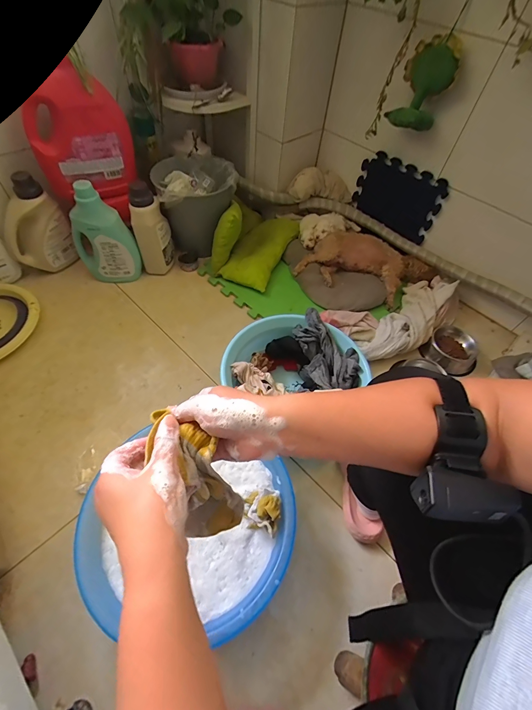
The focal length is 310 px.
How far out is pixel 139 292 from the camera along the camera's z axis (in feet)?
3.306

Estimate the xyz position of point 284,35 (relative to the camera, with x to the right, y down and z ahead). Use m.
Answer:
(0.048, -0.848, 0.829)

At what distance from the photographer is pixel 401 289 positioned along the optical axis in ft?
3.542

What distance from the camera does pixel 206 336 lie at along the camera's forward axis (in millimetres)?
939

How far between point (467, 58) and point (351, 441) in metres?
0.989

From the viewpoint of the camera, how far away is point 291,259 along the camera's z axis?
1.122 m

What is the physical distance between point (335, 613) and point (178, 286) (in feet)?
3.087

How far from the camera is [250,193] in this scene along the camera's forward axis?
1.182 meters

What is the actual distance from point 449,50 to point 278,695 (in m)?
1.345

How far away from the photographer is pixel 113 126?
0.847 m

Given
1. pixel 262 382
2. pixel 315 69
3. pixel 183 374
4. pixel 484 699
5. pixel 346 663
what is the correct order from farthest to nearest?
pixel 315 69 > pixel 183 374 > pixel 262 382 > pixel 346 663 > pixel 484 699

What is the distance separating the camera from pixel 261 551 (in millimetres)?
558

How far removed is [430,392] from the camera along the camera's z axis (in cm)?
27.1

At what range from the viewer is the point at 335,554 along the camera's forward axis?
0.639 m

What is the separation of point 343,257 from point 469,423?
929 millimetres

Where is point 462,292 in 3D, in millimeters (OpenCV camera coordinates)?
(676, -215, 1074)

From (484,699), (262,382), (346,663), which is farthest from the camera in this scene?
(262,382)

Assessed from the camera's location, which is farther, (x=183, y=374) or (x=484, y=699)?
(x=183, y=374)

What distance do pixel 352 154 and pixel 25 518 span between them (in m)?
1.406

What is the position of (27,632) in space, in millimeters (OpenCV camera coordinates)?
(-402, 466, 526)

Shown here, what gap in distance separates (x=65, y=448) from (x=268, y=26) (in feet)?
3.897

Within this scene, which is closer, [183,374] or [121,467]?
[121,467]
